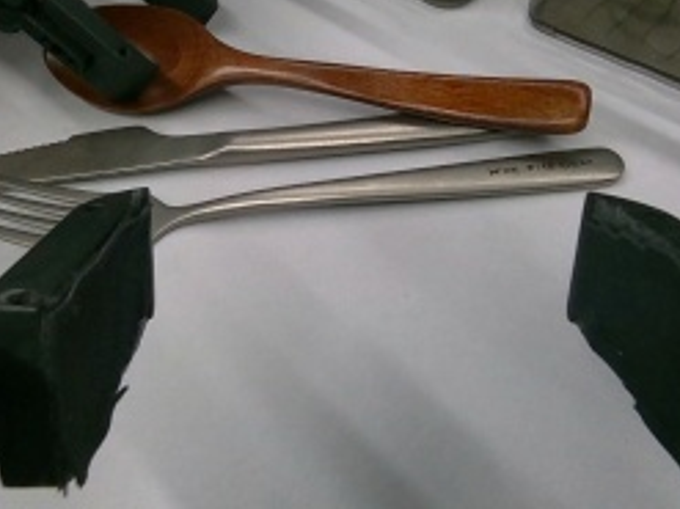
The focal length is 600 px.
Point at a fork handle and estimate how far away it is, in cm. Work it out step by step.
Location: (585, 169)
Opposite edges: (169, 216), (623, 164)
Apparent size = √((623 - 169)² + (216 - 164)²) = 457 px
Physical size ≈ 13.0 cm
Distance = focal length × physical size / apparent size = 600 × 13.0 / 457 = 17.1 cm
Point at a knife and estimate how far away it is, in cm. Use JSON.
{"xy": [130, 149], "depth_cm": 19.4}
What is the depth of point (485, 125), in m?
0.18
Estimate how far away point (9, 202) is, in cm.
18.9
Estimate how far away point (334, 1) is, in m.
0.24
